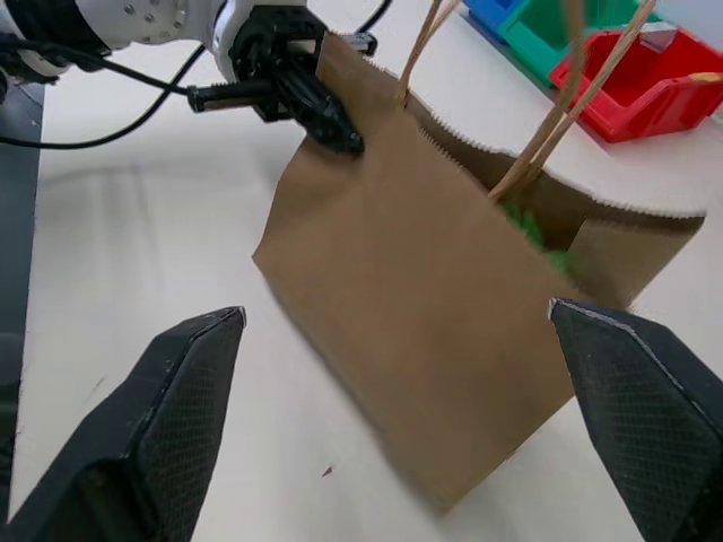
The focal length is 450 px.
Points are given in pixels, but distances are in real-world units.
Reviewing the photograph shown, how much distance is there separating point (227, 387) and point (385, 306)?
0.506 feet

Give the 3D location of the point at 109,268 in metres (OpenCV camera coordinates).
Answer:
(-0.174, -0.002, 0.313)

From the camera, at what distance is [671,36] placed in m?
0.637

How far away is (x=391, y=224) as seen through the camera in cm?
23.7

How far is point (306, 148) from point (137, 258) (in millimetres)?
151

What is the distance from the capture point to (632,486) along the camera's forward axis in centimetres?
7.3

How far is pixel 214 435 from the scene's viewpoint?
8.2 centimetres

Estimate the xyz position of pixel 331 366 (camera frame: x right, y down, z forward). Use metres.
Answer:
(-0.016, 0.063, 0.294)

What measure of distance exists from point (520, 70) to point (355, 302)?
0.529 metres

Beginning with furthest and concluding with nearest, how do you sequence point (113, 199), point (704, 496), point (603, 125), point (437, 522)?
point (603, 125) → point (113, 199) → point (437, 522) → point (704, 496)

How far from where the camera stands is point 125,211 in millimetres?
339

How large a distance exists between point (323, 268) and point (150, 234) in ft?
0.482

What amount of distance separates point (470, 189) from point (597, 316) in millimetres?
121

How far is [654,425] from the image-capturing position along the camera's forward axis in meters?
0.068

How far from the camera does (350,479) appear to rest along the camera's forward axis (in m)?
0.253

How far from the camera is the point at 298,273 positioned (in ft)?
0.948

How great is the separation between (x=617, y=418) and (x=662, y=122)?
0.653 meters

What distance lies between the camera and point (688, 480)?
6.1 centimetres

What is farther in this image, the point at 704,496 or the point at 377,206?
the point at 377,206

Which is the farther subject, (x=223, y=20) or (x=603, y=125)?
(x=603, y=125)

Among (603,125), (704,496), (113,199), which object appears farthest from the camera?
(603,125)

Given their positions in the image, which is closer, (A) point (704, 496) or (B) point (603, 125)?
(A) point (704, 496)

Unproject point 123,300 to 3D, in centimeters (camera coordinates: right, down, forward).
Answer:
(-15.8, 2.1, 30.1)
